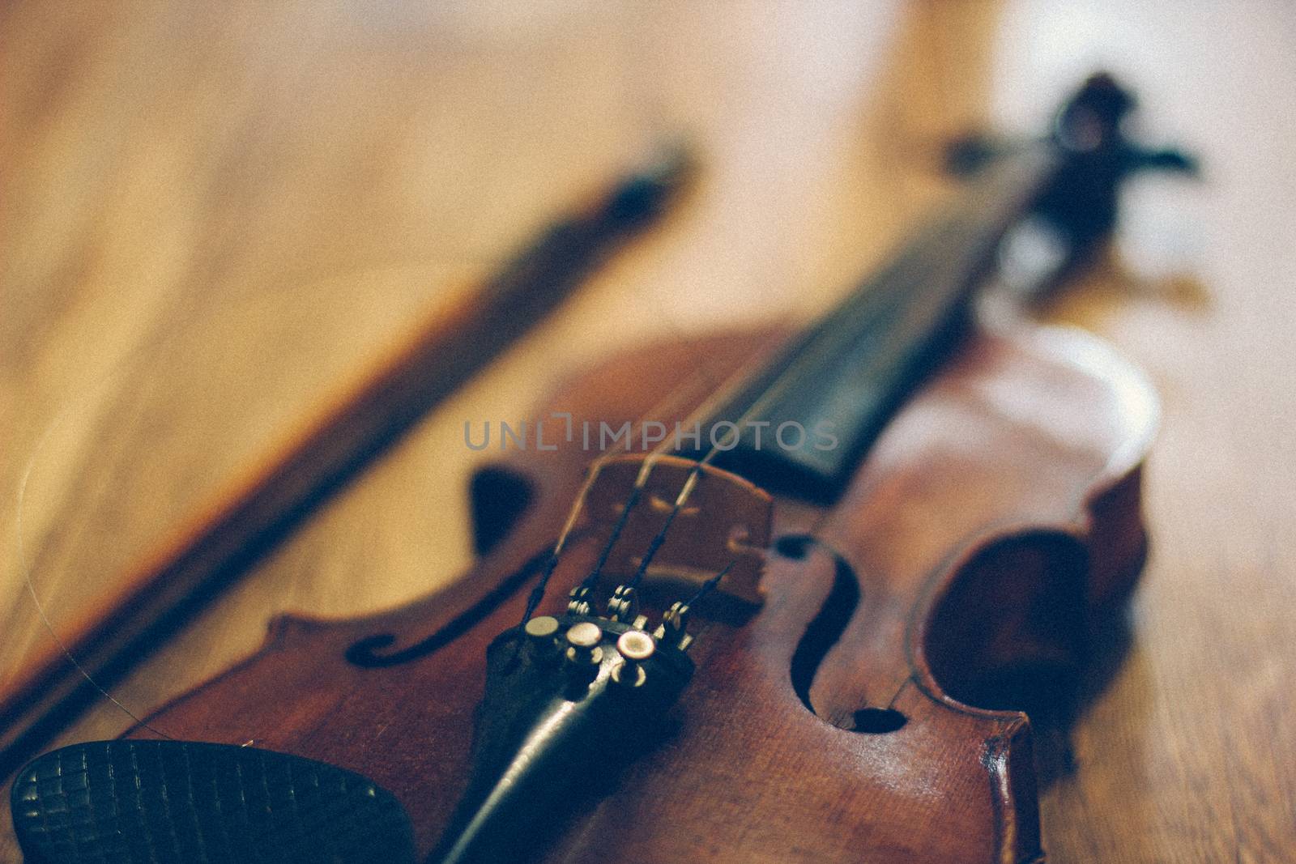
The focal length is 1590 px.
Question: What's the z-distance of the f-hole near (822, 621) from the camera?
A. 11.7 cm B. 24.4 cm C. 16.9 cm D. 35.1 cm
Answer: D.

Question: Estimate depth: the violin neck.
A. 73.0 cm B. 44.2 cm
Answer: B.

Question: I want to know how far the violin bridge is from the camera.
A. 34.9 cm B. 86.7 cm C. 55.0 cm D. 136.6 cm
Answer: A.

Question: Can you tell if point (378, 681) is more than 70 cm away from the camera?
A. No B. Yes
Answer: A.

Question: Of the two, point (1177, 542) and point (27, 342), which is closest to the camera?
A. point (1177, 542) B. point (27, 342)
Answer: A.

Question: how far between the violin neck near (875, 342) and the violin bridge near (693, 527)
A. 2.4 cm B. 5.3 cm C. 25.7 cm D. 11.7 cm
Answer: D.

Question: Work out how far point (984, 381) is from the camera's viewpoint.
A. 44.8 cm B. 24.7 cm C. 13.6 cm
Answer: A.

Question: Please estimate how far the f-hole near (822, 621) lies from point (27, 342).
A. 33.7 cm B. 18.3 cm
Answer: A.

